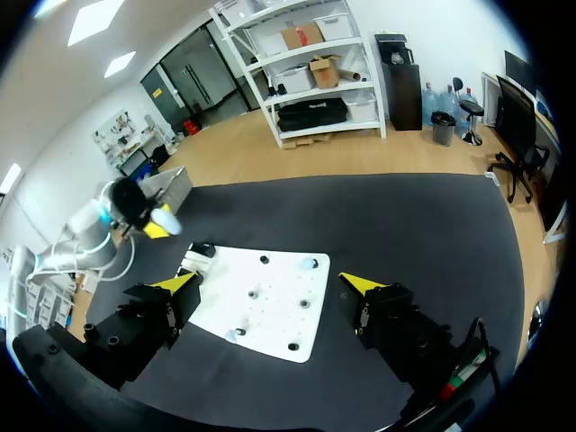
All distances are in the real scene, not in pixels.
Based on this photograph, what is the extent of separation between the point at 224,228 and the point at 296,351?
287mm

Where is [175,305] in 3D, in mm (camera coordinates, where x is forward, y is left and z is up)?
(72, 46, -44)

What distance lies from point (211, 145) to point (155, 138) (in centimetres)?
198.4

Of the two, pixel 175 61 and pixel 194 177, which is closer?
pixel 194 177

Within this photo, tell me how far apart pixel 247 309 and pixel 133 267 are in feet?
1.41

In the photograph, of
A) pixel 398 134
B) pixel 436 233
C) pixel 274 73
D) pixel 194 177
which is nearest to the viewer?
pixel 436 233

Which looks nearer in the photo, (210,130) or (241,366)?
(241,366)

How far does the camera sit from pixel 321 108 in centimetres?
167.5

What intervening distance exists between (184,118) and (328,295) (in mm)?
4929

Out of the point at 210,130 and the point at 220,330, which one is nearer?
the point at 220,330

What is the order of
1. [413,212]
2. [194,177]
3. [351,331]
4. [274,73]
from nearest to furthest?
1. [351,331]
2. [413,212]
3. [274,73]
4. [194,177]

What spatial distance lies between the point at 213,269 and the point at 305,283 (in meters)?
0.17

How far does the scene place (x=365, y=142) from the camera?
1.62m

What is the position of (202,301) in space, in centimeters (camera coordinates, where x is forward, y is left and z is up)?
(29.1, 12.9, -16.0)

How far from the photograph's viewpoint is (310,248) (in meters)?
0.29

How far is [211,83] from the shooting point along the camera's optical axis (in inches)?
124.11

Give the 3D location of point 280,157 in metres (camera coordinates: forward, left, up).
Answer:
(1.956, -0.044, 0.561)

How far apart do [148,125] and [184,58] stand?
1.81 meters

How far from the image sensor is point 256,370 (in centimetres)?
19.0

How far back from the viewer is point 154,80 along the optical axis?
3099 mm

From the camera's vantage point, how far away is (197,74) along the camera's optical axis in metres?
2.99

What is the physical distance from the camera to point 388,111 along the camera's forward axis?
1681mm

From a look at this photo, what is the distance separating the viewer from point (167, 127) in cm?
401.9
